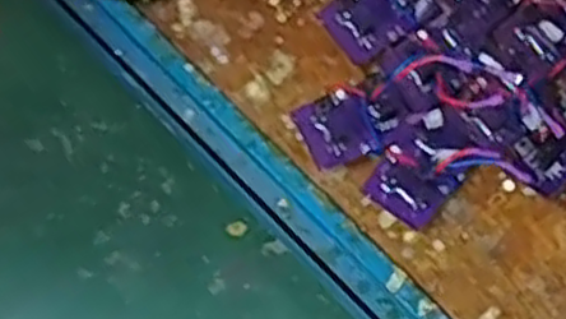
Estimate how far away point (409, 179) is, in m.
0.80
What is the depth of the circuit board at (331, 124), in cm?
81.3
